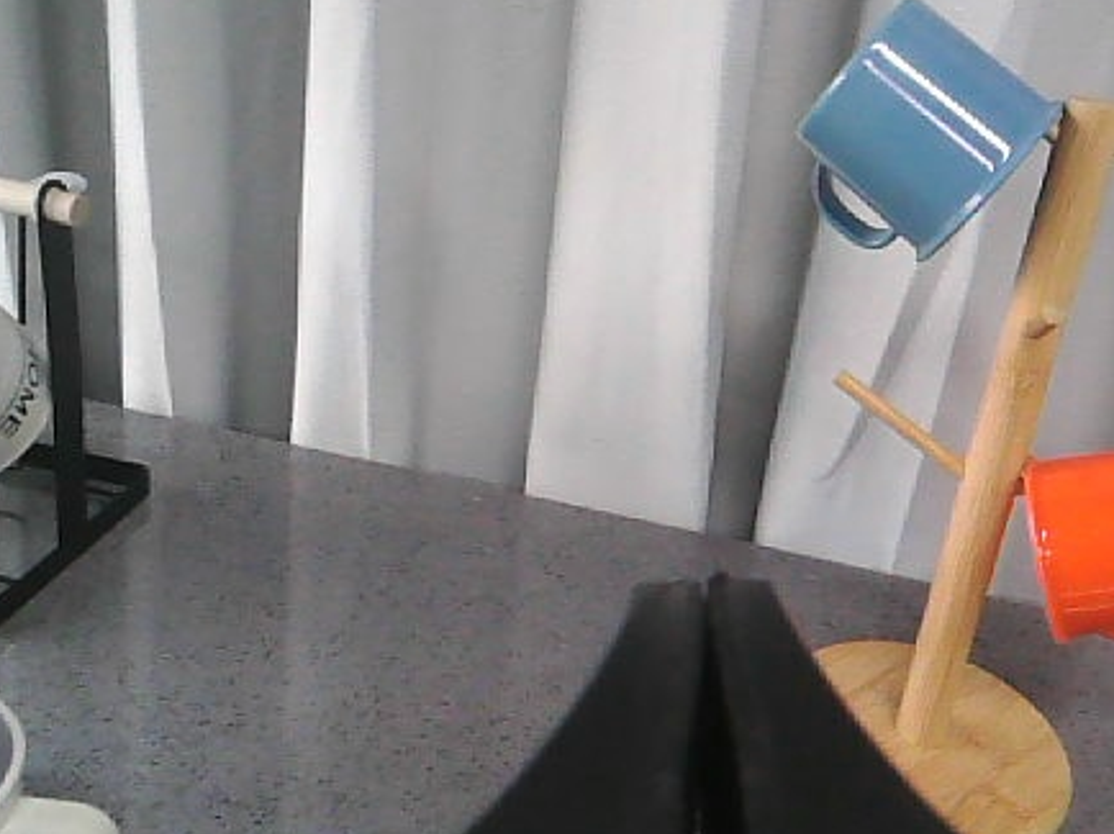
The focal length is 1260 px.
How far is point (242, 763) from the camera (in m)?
0.494
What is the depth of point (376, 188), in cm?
63.4
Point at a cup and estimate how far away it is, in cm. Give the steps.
Pixel: (922, 127)
Edge pixels: (834, 78), (986, 197)
Apparent size = √((986 - 834)² + (197 - 78)²) = 193 px
Physical size ≈ 6.6 cm
Distance = focal length · physical size / apparent size = 1260 · 6.6 / 193 = 43.1 cm
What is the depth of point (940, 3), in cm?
56.3
